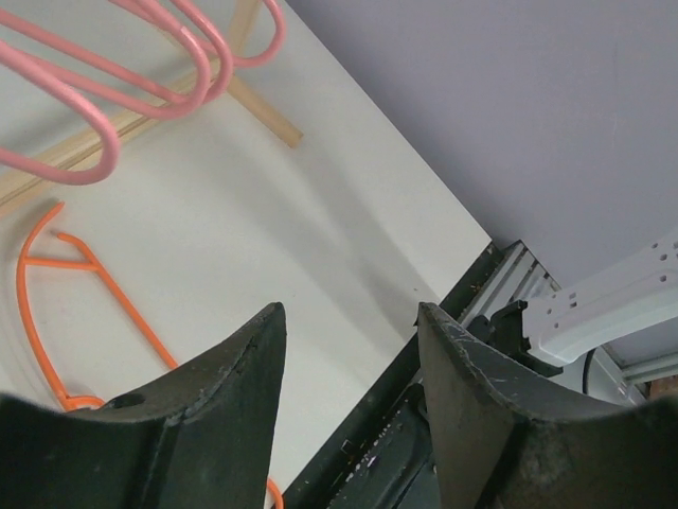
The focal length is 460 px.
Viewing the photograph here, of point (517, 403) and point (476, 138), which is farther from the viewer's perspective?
point (476, 138)

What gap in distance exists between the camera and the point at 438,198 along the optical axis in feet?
2.457

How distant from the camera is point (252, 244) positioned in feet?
1.771

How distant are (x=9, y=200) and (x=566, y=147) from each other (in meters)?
0.708

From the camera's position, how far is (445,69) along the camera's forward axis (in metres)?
0.735

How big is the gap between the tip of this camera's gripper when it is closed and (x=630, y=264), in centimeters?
34.2

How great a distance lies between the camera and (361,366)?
1.762ft

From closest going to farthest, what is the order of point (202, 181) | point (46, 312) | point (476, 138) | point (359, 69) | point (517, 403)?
point (517, 403)
point (46, 312)
point (202, 181)
point (476, 138)
point (359, 69)

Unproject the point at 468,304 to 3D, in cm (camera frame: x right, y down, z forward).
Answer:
(19.8, 7.6, 68.5)

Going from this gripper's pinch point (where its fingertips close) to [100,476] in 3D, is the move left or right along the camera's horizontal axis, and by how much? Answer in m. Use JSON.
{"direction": "left", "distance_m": 0.029}

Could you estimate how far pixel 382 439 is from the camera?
503mm

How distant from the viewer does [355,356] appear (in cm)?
53.9

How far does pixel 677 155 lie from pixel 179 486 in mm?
741

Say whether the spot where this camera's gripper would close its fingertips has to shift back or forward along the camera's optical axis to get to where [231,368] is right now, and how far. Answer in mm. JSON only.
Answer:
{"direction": "back", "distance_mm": 59}

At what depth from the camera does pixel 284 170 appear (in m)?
0.613

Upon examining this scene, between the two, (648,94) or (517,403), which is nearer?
(517,403)

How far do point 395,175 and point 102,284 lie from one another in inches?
17.73

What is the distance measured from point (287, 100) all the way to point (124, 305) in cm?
38.9

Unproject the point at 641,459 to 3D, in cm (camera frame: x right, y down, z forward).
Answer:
(2.5, 1.7, 3.7)

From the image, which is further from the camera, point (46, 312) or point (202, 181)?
point (202, 181)

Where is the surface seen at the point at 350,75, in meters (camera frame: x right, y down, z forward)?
(0.020, -0.308, 0.784)

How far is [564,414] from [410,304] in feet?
1.849

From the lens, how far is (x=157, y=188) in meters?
0.513

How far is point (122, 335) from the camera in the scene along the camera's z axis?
0.429 m

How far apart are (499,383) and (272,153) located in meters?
0.573

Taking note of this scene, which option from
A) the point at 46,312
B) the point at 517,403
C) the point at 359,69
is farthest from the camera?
the point at 359,69

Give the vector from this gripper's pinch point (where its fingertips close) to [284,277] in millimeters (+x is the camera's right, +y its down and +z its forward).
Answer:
(-68, 8, 391)
